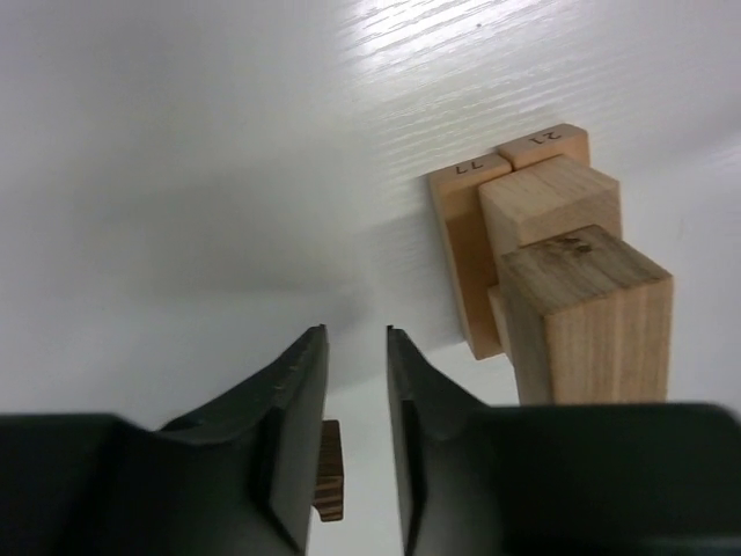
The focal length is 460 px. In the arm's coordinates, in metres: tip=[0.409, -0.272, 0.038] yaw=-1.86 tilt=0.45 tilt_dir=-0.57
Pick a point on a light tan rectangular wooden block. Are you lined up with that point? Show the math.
Light tan rectangular wooden block: pixel (587, 301)
Where the gripper would land: (347, 301)
Offset right in the image ≈ 0.046 m
Offset up in the image ≈ 0.035 m
Image right, in the arm's axes = (cos(yaw), sin(yaw)) = (cos(-1.86), sin(-1.86)) = (-0.285, -0.958)
Image up, in the arm's axes = (-sin(yaw), cos(yaw)) = (0.958, -0.285)
Move = offset right × image right + offset up × image up = 0.046 × (-0.285, -0.958) + 0.035 × (0.958, -0.285) = (0.020, -0.054) m
Goal = tip + move = (0.409, -0.272) + (0.020, -0.054) = (0.429, -0.326) m
Length of the move = √(0.020² + (-0.054)²) = 0.058 m
Lined up (within 0.02 m)? 0.058 ≥ 0.02, so no
